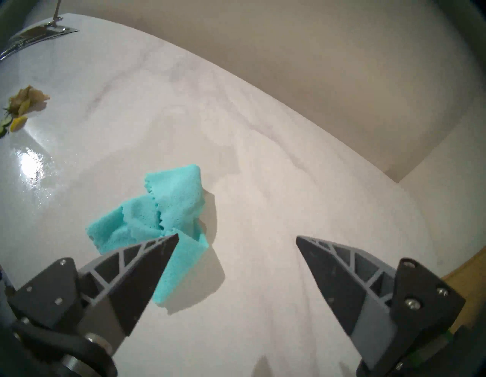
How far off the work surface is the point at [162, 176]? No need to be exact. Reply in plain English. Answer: It's 2 cm up.
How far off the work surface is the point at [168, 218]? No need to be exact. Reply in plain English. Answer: It's 3 cm up.
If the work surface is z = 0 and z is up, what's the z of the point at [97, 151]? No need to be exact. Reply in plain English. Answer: It's 0 cm up.
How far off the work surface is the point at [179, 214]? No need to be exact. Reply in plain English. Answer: It's 3 cm up.
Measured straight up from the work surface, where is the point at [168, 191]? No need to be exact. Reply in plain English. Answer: Its height is 3 cm.
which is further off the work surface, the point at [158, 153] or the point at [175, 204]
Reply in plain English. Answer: The point at [175, 204] is higher.
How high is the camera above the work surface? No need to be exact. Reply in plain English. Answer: It's 22 cm up.
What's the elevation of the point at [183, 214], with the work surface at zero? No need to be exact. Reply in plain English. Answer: Its height is 3 cm.
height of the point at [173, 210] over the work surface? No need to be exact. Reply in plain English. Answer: It's 3 cm up.
